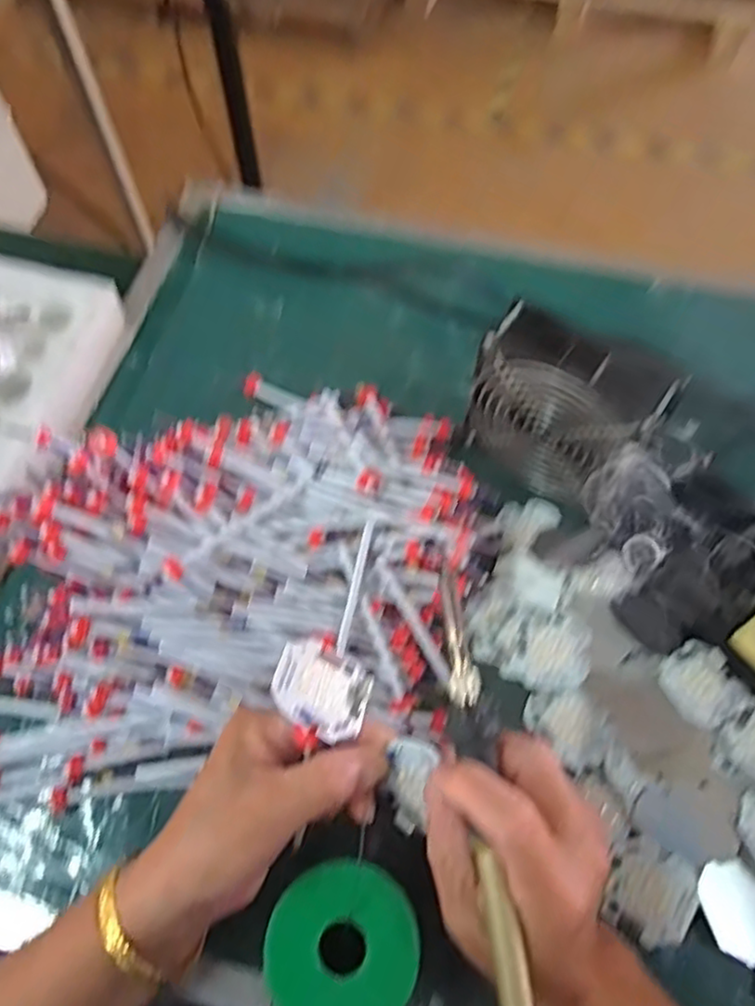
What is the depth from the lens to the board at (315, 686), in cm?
32.2
